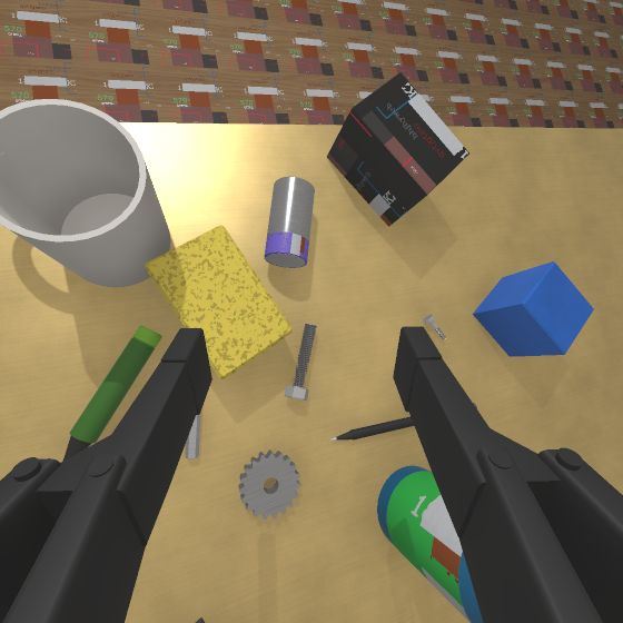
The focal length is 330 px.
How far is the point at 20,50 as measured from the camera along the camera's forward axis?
0.930 m

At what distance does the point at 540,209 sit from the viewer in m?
0.356

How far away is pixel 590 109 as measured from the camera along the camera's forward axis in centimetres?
159.7

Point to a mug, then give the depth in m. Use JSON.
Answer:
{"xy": [79, 190], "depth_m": 0.218}

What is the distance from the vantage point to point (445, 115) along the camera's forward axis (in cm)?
133.2

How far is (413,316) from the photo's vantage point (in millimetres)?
291

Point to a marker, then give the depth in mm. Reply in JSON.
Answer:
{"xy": [112, 391], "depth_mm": 205}

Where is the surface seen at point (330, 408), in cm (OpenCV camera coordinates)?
(1.5, 7.6, 25.7)

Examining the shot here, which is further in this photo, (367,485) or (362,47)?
(362,47)

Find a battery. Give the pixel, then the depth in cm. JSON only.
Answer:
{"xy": [289, 223], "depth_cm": 23.8}

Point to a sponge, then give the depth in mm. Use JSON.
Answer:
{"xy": [219, 299], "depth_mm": 211}

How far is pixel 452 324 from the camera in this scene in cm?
30.1

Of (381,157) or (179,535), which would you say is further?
(381,157)

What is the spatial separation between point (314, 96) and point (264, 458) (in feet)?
4.232

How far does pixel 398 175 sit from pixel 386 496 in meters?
0.244

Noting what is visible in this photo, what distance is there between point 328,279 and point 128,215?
0.157 meters

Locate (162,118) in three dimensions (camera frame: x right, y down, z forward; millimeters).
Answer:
(-458, -596, 1010)

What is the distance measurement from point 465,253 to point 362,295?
121mm

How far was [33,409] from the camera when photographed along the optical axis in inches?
8.08

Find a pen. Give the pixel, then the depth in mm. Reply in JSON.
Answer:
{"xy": [377, 428], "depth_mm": 257}

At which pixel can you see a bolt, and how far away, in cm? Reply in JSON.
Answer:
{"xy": [302, 364], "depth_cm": 24.5}

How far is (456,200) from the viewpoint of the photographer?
32.6 centimetres

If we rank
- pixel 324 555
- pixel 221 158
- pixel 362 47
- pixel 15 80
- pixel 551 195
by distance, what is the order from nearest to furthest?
pixel 324 555 < pixel 221 158 < pixel 551 195 < pixel 15 80 < pixel 362 47
